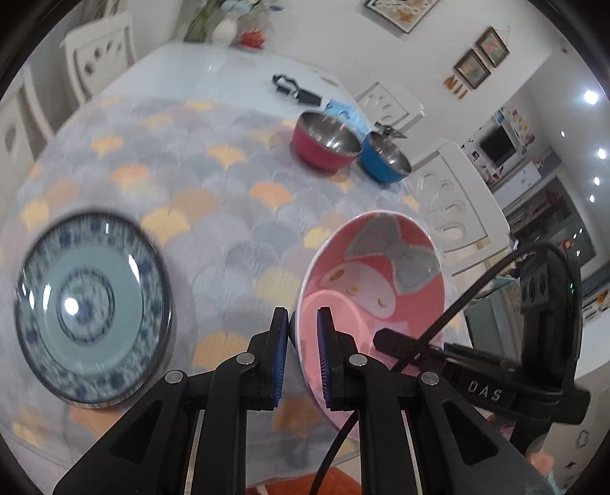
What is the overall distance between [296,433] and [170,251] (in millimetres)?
214

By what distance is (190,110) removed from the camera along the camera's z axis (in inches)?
12.41

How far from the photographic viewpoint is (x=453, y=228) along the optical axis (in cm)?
50.0

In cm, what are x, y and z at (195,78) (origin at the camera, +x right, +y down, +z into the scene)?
(-25.8, -42.3, 40.3)

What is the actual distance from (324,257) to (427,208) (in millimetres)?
536

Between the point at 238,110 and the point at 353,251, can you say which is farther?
the point at 238,110

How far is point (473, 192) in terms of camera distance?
0.460 metres

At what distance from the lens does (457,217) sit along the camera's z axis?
19.36 inches

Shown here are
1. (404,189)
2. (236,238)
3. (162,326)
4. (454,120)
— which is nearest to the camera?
(162,326)

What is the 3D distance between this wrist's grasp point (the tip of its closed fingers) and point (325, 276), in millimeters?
48

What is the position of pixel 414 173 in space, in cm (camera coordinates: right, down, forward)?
(33.2, -24.0, 61.3)

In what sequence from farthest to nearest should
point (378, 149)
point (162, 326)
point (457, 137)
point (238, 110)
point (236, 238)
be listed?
point (457, 137)
point (378, 149)
point (238, 110)
point (236, 238)
point (162, 326)

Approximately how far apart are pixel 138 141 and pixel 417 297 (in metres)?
0.385

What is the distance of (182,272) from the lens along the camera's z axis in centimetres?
20.3

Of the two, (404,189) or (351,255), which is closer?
(351,255)

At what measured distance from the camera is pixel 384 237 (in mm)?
163

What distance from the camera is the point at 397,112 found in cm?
68.7

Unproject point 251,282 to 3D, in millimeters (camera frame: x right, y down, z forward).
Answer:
(-52, 29, 231)

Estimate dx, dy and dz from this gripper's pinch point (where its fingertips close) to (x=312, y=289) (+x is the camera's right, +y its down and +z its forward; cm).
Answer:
(0.7, -0.9, 3.7)

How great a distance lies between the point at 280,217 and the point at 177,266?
13.9 cm

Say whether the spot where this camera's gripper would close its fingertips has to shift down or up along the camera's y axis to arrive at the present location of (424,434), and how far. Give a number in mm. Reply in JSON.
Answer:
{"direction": "down", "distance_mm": 20}

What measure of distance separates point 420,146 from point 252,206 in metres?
1.503

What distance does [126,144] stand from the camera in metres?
0.231

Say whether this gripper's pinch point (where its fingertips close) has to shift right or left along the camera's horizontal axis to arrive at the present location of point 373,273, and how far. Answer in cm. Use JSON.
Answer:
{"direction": "right", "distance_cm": 5.7}

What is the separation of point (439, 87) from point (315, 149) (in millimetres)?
1242

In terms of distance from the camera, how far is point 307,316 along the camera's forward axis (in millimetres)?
158
